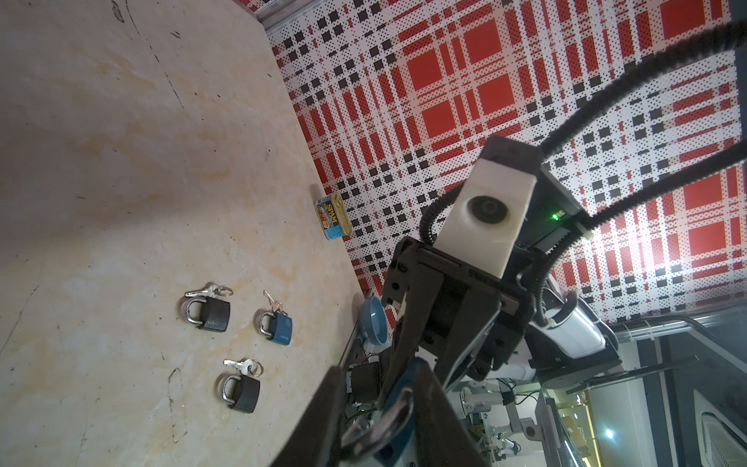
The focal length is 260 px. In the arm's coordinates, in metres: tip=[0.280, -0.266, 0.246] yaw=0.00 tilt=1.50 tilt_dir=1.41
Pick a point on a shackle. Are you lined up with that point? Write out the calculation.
Shackle: pixel (395, 420)
Where the gripper would land, going straight down: left of the image
Error right in the image ≈ -0.008 m, after correcting for the viewing angle (in raw pixels, the point is right of the landing spot)
Error up in the image ≈ -0.016 m
Image right, in the arm's axes = (cos(yaw), sin(yaw)) = (cos(0.00), sin(0.00)) = (1.000, 0.000)
Image up, in the arm's axes = (-sin(yaw), cos(yaw)) = (0.000, 1.000)
Move = error right × image right + error up × image up = -0.008 × (1.000, 0.000) + (-0.016) × (0.000, 1.000) = (-0.008, -0.016) m
Goal = tip + move = (0.280, -0.266) + (-0.008, -0.016) = (0.272, -0.282) m
Length of the move = √((-0.008)² + (-0.016)²) = 0.018 m
Lined up (within 0.02 m)? 0.018 < 0.02, so yes
